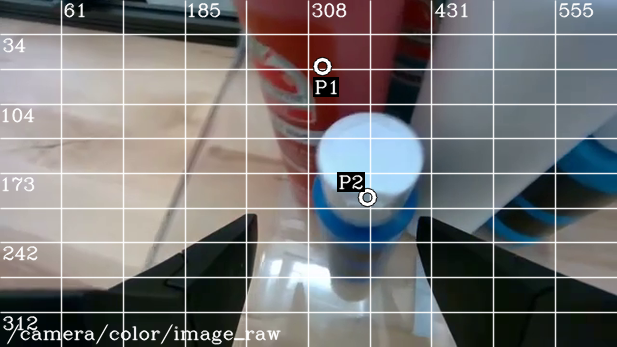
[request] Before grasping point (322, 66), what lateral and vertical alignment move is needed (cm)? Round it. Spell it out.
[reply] left by one centimetre and up by five centimetres
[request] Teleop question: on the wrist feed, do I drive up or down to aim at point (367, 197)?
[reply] up
